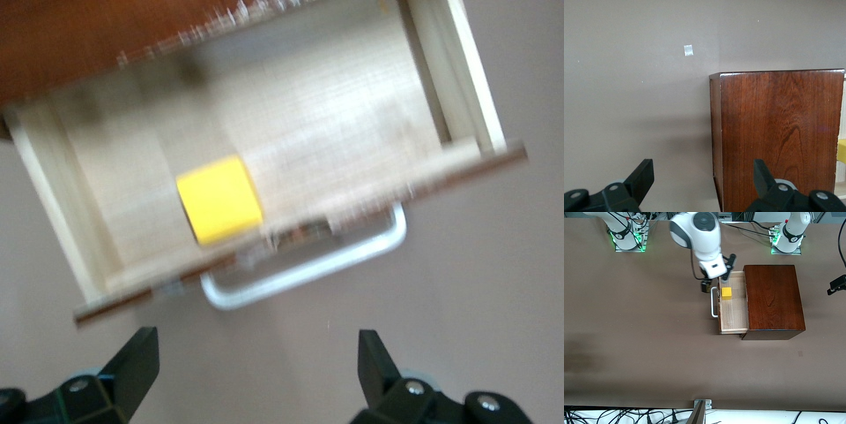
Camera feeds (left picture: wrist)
A grasp on the block at (x=218, y=199) requires a jaw opening of about 5 cm.
Out of the drawer at (x=352, y=98) and the block at (x=218, y=199), closest to the camera is the block.
A string stretched from the drawer at (x=352, y=98) to the block at (x=218, y=199) would measure 14 cm.
